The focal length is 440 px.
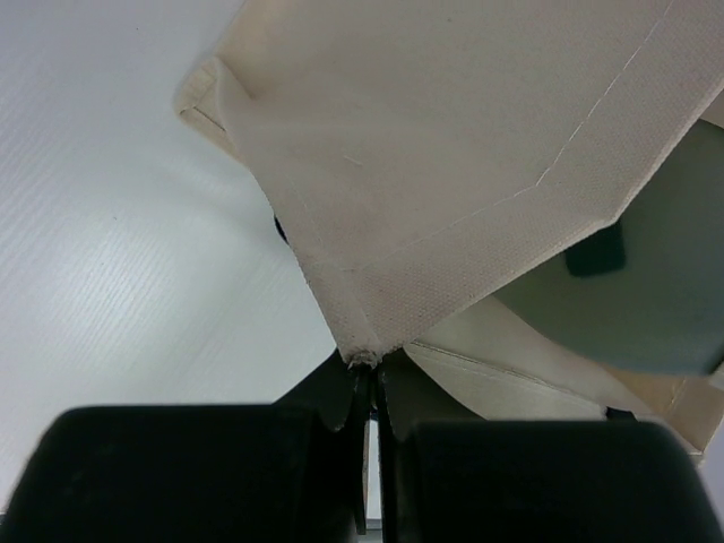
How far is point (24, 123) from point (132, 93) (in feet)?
0.176

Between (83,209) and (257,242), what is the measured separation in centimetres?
11.2

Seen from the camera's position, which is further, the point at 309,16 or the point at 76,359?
the point at 76,359

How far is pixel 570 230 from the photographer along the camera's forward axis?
0.111 m

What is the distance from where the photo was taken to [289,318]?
0.375 metres

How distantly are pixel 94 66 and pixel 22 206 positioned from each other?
0.274 ft

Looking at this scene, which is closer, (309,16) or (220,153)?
(309,16)

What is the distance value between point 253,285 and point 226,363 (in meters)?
0.071

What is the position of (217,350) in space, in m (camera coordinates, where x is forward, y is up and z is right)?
(0.345, -0.061, -0.118)

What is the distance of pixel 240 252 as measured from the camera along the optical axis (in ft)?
1.054

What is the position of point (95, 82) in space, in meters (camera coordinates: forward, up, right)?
(0.228, 0.099, -0.142)

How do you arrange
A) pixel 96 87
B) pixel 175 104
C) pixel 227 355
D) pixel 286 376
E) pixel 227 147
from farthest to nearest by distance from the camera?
1. pixel 286 376
2. pixel 227 355
3. pixel 227 147
4. pixel 175 104
5. pixel 96 87

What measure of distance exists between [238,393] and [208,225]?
0.157 metres

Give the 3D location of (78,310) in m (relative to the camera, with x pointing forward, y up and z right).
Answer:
(0.271, -0.024, -0.179)

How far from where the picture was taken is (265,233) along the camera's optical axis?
1.072 feet

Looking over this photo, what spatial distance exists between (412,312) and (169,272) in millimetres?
242

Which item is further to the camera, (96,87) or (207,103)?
(207,103)

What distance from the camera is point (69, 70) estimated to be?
0.220 meters

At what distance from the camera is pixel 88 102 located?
0.756ft

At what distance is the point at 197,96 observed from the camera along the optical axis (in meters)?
0.256

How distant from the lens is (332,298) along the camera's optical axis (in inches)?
4.03

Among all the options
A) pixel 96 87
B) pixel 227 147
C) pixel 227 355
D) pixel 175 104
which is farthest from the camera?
pixel 227 355

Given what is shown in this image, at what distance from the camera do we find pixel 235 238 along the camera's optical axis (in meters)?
0.314
